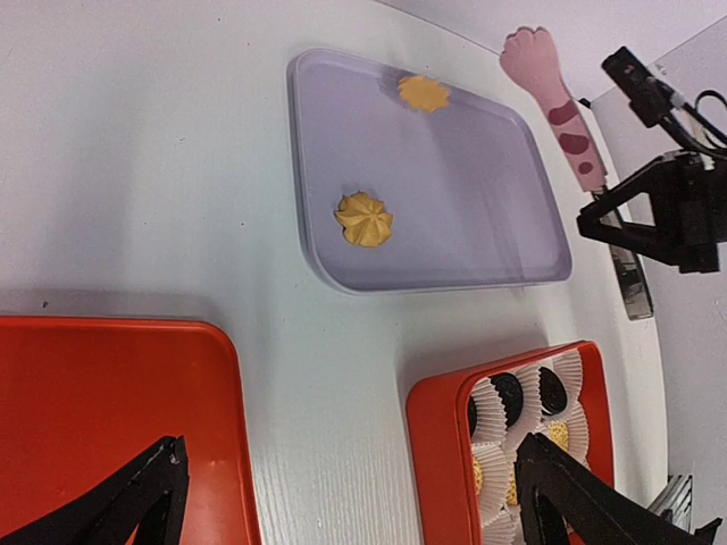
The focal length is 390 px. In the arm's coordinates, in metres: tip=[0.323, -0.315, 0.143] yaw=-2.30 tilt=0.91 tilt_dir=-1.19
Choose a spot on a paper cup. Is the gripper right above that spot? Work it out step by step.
Paper cup: at (491, 457)
Spot straight below the gripper: (239, 426)
Offset right in the picture: about 0.179 m
Offset up in the picture: about -0.031 m
Picture right, in the arm's axes = (cos(yaw), sin(yaw)) = (cos(-2.30), sin(-2.30)) = (-0.666, -0.746)
Picture up, in the arm's axes = (-sin(yaw), cos(yaw)) = (0.746, -0.666)
Move = offset right * picture right + offset up * picture up = 0.179 * (-0.666, -0.746) + (-0.031) * (0.746, -0.666) = (-0.142, -0.113) m
New position = tip + move = (0.323, -0.315) + (-0.142, -0.113) = (0.181, -0.428) m
Distance to move = sqrt((-0.142)^2 + (-0.113)^2) = 0.181 m
Lined up (within 0.02 m)? 0.181 >= 0.02, so no
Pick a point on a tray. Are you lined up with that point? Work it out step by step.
Tray: at (458, 175)
Spot straight below the gripper: (239, 426)
Offset right in the picture: about 0.183 m
Offset up in the picture: about 0.217 m
Picture right, in the arm's axes = (cos(yaw), sin(yaw)) = (cos(-2.30), sin(-2.30)) = (-0.666, -0.746)
Picture up, in the arm's axes = (-sin(yaw), cos(yaw)) = (0.746, -0.666)
Move = offset right * picture right + offset up * picture up = 0.183 * (-0.666, -0.746) + 0.217 * (0.746, -0.666) = (0.040, -0.281) m
New position = tip + move = (0.323, -0.315) + (0.040, -0.281) = (0.363, -0.596) m
Distance to move = sqrt(0.040^2 + (-0.281)^2) = 0.284 m
Lined up (within 0.02 m)? 0.284 >= 0.02, so no
